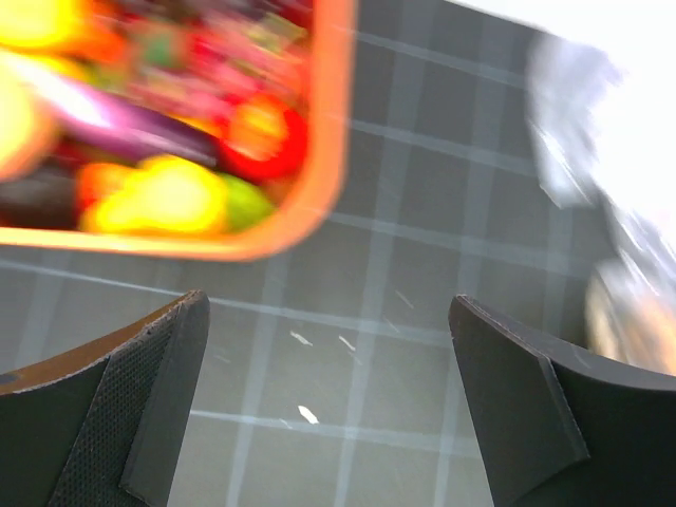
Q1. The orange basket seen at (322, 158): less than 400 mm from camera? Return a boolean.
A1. true

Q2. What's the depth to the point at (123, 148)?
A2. 302 mm

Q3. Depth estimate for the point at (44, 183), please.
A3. 277 mm

